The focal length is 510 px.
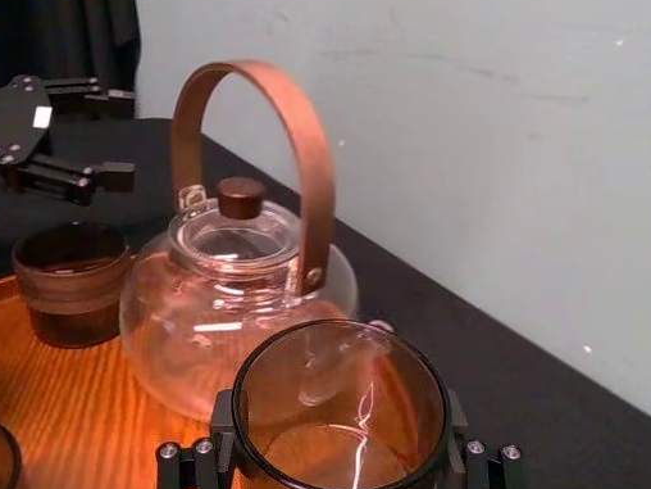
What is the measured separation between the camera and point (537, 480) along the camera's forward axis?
10.86 inches

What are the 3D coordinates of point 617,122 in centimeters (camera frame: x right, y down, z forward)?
(18.3, -7.6, 31.8)

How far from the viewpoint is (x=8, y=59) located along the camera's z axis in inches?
34.19

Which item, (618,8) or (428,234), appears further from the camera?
(428,234)

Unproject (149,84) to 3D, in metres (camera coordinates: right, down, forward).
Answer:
(-0.333, -0.303, 0.952)

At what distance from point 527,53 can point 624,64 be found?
6.7cm

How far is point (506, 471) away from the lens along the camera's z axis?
14.6cm

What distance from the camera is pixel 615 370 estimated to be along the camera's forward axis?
35.0cm

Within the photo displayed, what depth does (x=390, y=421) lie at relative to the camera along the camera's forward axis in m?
0.189

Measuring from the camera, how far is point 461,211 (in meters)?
0.429

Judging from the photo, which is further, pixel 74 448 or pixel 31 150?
pixel 31 150

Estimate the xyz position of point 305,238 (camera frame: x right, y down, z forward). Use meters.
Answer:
(-0.009, -0.003, 0.241)

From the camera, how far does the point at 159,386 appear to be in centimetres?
27.4

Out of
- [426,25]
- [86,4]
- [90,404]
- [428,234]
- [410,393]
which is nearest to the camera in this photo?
[410,393]

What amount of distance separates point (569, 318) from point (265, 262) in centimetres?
23.8

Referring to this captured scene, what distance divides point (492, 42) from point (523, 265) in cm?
16.8

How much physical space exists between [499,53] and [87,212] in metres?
0.416

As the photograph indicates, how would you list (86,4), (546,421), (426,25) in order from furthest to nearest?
(86,4) → (426,25) → (546,421)

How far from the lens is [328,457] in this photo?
0.190 metres

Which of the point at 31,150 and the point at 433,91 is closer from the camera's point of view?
the point at 31,150

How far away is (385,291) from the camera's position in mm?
433

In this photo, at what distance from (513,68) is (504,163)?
6.8 cm

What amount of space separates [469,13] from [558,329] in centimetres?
24.7
